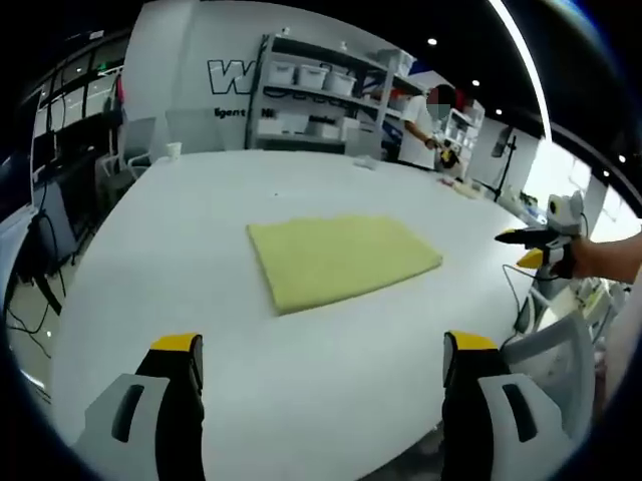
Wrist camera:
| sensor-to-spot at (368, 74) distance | 92.3 in |
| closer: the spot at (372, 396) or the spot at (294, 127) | The spot at (372, 396) |
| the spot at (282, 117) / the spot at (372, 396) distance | 97.7 in |
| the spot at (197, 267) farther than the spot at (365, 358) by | 2.6 in |
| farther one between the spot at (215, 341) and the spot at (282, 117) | The spot at (282, 117) |
